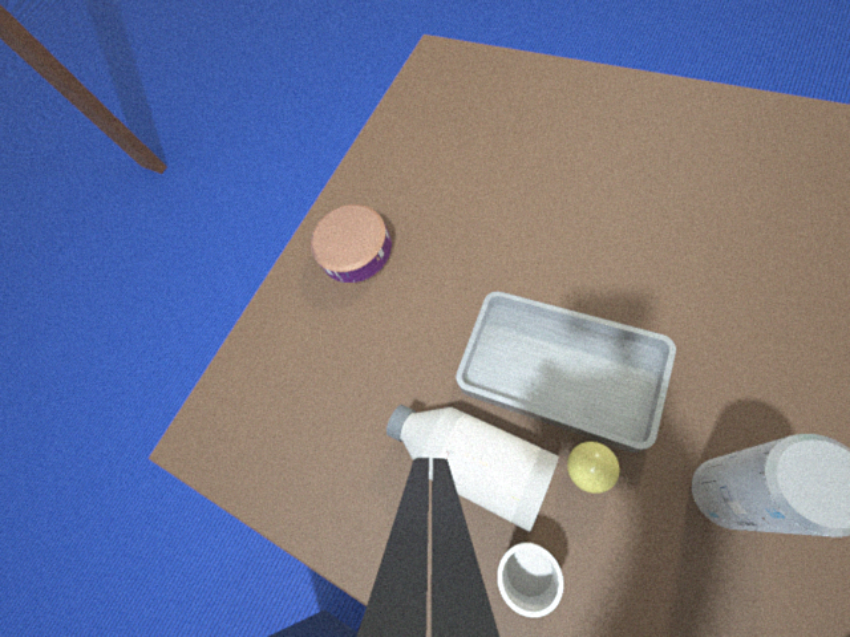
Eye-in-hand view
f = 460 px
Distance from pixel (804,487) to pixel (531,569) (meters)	0.201 meters
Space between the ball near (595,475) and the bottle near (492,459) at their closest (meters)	0.009 meters
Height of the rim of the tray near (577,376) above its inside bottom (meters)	0.021 meters
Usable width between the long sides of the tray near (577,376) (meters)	0.092 meters
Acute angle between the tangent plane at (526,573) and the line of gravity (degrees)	90°
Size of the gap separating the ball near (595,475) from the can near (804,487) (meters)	0.058 meters
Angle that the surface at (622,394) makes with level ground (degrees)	0°
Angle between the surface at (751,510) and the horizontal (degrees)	90°
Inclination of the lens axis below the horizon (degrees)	65°
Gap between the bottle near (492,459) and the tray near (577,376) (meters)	0.021 meters
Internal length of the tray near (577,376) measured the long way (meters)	0.162 meters
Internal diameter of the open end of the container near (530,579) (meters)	0.039 meters
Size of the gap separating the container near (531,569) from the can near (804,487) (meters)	0.121 meters
